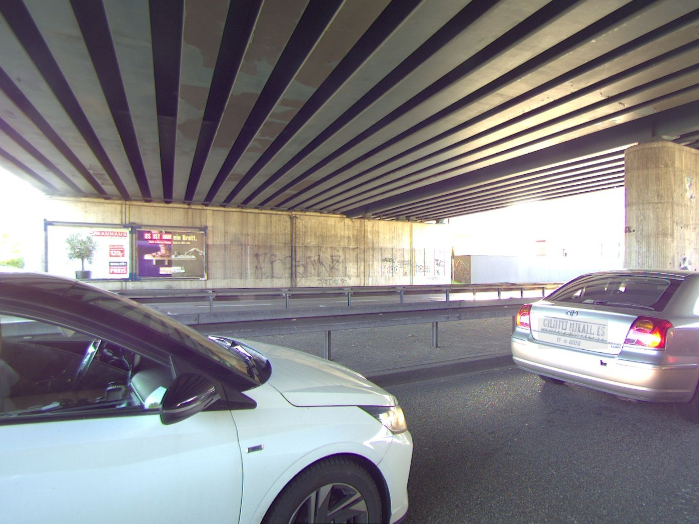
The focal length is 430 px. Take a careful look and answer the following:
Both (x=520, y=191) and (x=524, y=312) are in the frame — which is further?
(x=520, y=191)

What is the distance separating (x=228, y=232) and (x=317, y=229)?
235 inches

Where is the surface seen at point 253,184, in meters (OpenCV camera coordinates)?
(-4.61, -3.59, 20.56)

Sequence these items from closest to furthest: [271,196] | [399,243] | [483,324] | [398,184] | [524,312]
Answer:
1. [524,312]
2. [483,324]
3. [398,184]
4. [271,196]
5. [399,243]

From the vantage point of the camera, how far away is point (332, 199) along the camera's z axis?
27.6 metres

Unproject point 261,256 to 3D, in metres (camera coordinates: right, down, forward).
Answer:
(-5.47, -0.29, 26.47)

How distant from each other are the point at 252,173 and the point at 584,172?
14.0 meters

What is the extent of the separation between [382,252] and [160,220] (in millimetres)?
15061

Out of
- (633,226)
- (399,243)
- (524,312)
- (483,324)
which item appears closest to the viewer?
(524,312)

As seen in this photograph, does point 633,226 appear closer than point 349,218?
Yes

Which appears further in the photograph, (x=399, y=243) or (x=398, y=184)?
(x=399, y=243)

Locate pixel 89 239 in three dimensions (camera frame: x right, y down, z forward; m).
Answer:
(-13.24, -1.13, 21.68)

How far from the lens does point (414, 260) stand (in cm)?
3289

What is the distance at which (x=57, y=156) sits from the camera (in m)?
15.1

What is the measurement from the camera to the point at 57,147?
50.8 ft

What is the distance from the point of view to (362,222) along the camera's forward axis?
30.4 metres

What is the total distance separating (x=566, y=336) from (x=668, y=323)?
0.86m

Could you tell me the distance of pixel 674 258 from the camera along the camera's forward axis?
12522mm

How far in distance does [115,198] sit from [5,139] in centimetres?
975

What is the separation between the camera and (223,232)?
2523 centimetres

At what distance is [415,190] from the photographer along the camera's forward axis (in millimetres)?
24998

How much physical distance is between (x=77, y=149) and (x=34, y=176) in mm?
7592

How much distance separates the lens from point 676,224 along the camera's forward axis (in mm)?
12558
